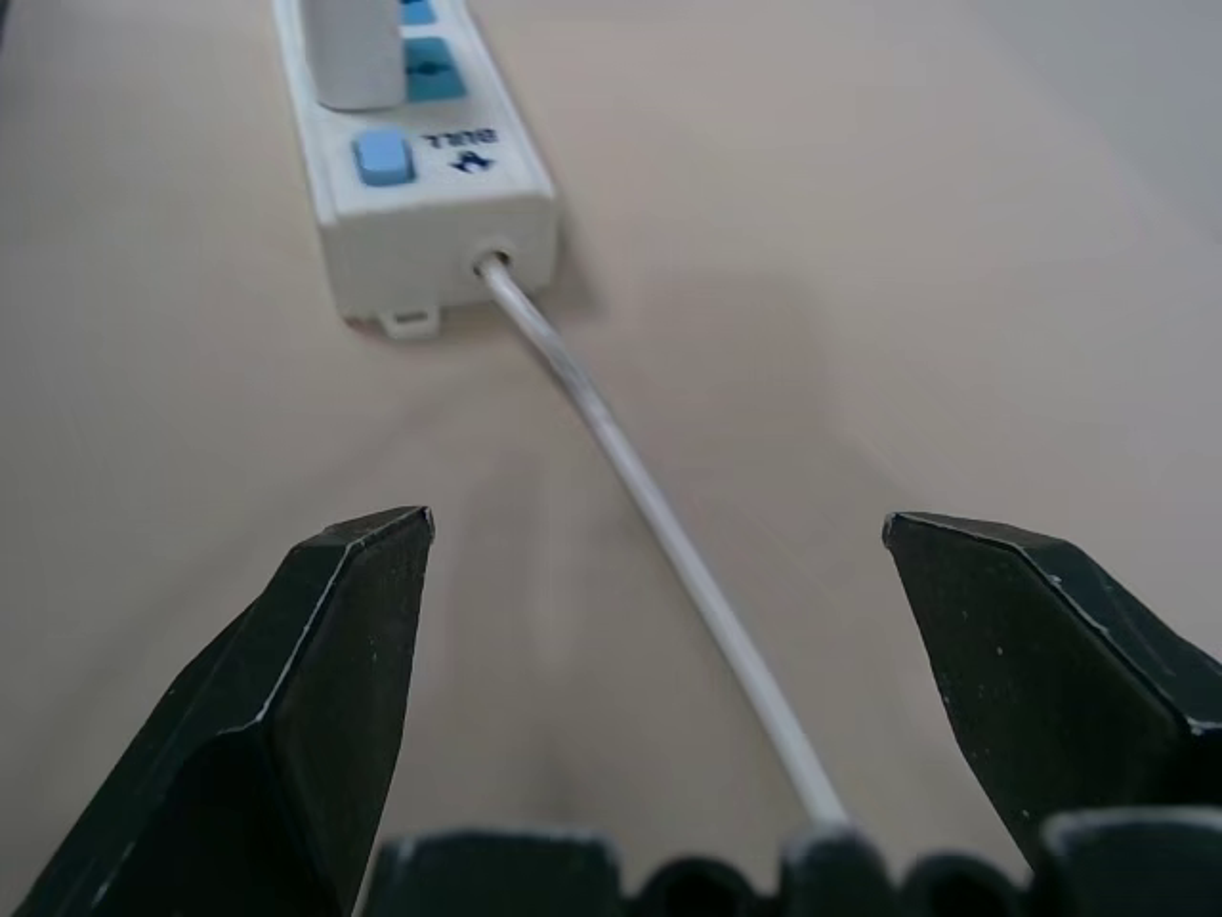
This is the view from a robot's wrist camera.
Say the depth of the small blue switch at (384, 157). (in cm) 17.8 centimeters or so.
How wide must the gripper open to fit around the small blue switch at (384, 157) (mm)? Something like 13 millimeters.
